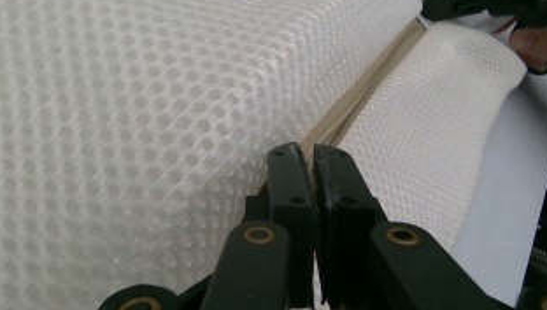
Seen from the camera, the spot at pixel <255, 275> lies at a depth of 2.5 inches.
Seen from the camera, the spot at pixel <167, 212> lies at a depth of 4.1 inches.
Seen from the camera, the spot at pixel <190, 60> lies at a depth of 5.4 inches.
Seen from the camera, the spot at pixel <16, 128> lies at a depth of 3.8 inches.
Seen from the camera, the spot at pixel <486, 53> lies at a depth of 10.5 inches.
